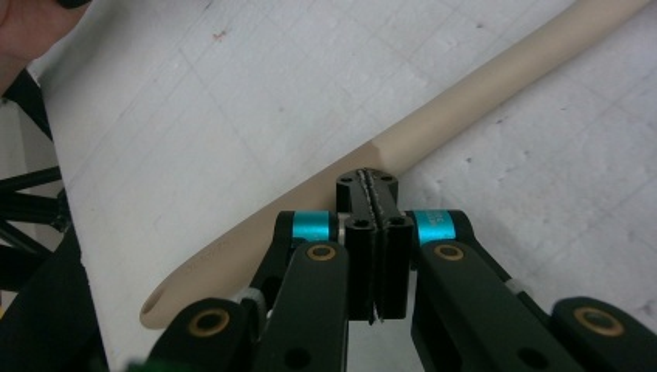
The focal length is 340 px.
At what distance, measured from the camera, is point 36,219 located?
121.8 cm

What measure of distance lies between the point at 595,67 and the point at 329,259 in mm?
94

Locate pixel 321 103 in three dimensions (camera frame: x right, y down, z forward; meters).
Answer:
(-0.003, -0.034, 0.138)

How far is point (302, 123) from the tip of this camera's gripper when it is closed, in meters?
0.047

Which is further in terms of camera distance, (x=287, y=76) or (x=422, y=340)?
(x=287, y=76)

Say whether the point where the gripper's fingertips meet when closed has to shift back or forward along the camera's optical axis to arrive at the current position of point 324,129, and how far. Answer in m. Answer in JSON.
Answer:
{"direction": "forward", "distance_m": 0.023}

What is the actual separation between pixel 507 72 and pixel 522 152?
0.025 m

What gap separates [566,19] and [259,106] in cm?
11.7

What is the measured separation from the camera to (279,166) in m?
0.142

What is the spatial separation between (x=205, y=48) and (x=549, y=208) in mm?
179

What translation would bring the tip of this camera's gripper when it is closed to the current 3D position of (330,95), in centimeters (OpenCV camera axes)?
(-0.8, -4.3, 2.5)

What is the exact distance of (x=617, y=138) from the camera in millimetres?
89

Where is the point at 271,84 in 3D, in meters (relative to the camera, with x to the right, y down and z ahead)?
(-0.026, -0.046, 0.154)

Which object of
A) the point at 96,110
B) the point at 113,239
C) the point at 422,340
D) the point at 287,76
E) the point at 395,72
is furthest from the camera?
the point at 96,110

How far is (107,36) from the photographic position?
9.75 inches

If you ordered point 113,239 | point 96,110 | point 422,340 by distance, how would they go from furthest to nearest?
point 96,110 → point 113,239 → point 422,340

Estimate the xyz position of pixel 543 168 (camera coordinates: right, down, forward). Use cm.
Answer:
(6.1, -0.5, 9.5)

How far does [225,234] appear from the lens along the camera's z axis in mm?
125

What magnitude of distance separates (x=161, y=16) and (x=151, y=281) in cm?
16.6

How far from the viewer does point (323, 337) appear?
49mm

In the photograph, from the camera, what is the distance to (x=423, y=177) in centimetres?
11.1

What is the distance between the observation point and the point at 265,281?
0.235ft

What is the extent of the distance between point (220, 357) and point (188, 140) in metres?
0.147

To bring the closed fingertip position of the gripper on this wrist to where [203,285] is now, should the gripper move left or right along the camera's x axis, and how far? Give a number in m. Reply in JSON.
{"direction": "left", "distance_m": 0.053}

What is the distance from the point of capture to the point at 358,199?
0.086 metres

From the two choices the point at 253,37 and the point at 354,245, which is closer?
the point at 354,245
